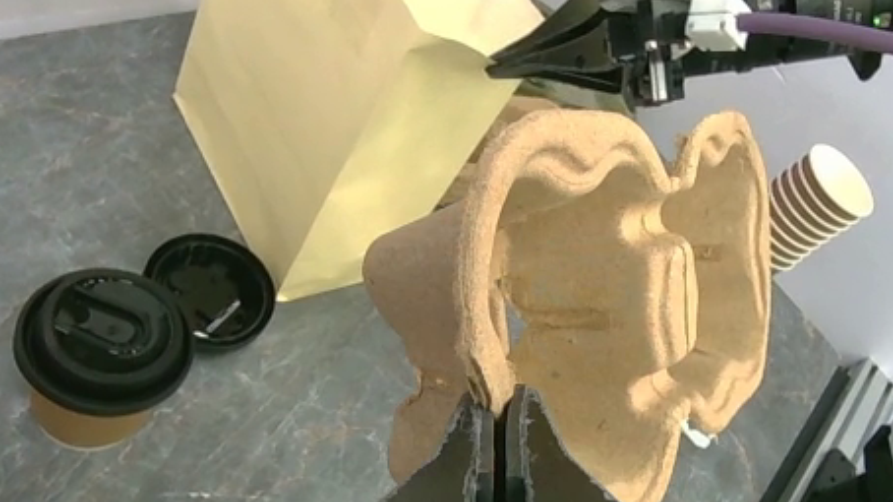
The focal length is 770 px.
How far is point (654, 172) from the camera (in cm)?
19.6
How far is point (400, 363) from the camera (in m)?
0.63
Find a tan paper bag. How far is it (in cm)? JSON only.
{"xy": [335, 91], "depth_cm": 47.6}
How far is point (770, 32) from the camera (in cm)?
35.0
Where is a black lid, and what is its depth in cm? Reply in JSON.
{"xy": [217, 282], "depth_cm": 56.2}
